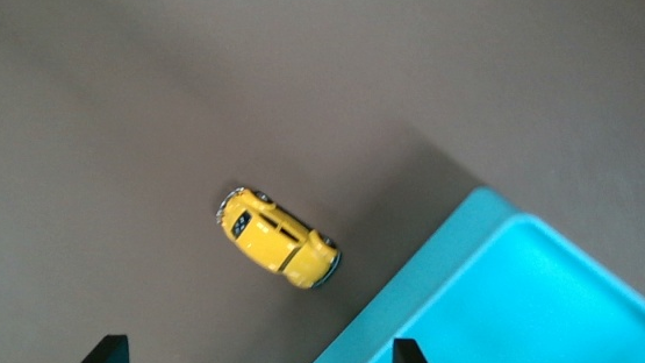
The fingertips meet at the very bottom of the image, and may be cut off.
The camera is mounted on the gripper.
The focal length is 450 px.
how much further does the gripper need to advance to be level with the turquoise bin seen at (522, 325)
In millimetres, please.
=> 230 millimetres
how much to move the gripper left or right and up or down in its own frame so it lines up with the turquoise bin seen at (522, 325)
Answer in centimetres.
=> 22.0 centimetres to the right; 9.5 centimetres down
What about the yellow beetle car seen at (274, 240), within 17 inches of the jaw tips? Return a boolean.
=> true
